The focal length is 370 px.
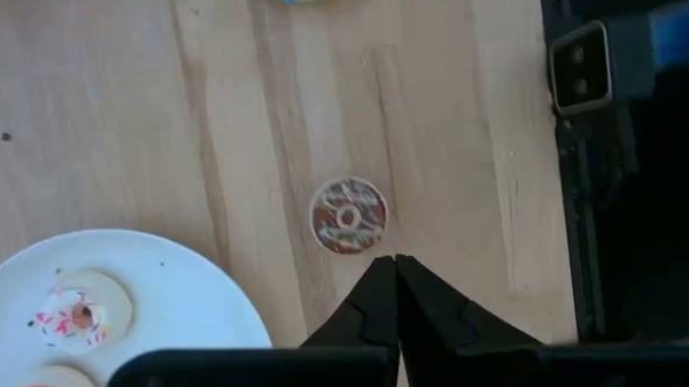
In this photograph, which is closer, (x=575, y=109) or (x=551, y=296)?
(x=575, y=109)

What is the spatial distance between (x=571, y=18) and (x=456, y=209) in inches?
5.45

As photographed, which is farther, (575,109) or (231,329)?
(231,329)

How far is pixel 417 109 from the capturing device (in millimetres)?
237

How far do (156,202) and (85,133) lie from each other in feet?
0.19

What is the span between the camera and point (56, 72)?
0.749 ft

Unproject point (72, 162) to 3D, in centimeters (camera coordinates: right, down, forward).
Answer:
(-16.7, -1.9, 23.2)

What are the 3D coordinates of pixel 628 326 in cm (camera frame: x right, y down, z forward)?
(19.8, 9.3, 24.9)

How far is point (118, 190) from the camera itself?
0.769 ft

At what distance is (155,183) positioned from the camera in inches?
9.24

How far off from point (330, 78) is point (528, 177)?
0.14 m

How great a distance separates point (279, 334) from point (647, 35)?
265 millimetres

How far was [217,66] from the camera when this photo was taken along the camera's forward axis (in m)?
0.23

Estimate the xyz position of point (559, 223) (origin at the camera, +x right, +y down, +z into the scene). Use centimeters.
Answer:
(14.6, 2.0, 24.6)

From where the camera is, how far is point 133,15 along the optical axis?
227 millimetres

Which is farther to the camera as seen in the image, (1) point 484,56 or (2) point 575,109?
(1) point 484,56

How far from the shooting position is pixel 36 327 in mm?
237

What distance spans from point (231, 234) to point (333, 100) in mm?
107

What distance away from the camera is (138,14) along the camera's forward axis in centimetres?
22.7

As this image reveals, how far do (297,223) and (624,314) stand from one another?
234 mm

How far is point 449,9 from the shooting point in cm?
23.3
